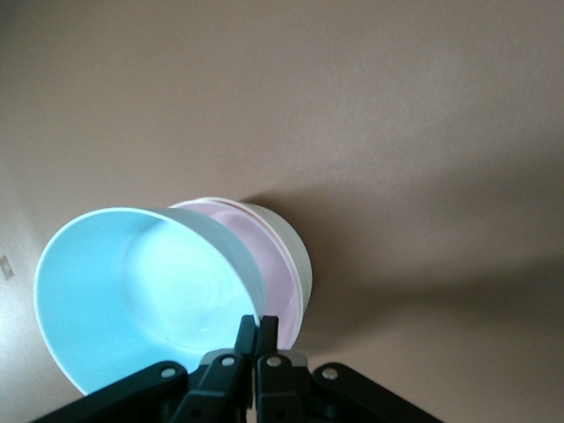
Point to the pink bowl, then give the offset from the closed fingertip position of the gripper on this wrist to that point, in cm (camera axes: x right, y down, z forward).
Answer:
[280, 282], offset (0.9, -1.5, 5.5)

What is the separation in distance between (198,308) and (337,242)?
98mm

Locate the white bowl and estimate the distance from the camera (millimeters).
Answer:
(297, 251), 222 millimeters

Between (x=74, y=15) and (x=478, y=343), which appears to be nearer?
(x=478, y=343)

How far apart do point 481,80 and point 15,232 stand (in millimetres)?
514

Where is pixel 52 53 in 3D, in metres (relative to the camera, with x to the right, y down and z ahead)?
(-0.232, -0.160, 0.337)

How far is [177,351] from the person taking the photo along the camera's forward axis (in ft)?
0.646

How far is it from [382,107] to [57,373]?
19.38 inches

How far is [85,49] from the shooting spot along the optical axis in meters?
0.315

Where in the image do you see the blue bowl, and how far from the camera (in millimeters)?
[142,291], 196 millimeters

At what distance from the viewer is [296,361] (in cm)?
12.6

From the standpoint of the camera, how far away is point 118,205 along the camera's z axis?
12.86 inches

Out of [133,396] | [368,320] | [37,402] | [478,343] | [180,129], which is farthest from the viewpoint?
[37,402]

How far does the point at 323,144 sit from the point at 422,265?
3.86 inches

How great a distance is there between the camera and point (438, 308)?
0.207 m

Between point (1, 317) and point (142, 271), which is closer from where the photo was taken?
point (142, 271)

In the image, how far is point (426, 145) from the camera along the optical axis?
19.6 centimetres

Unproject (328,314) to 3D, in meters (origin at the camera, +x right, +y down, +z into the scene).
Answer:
(0.031, 0.072, 0.241)

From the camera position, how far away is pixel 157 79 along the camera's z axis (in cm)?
28.1

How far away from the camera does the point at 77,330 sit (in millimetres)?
173
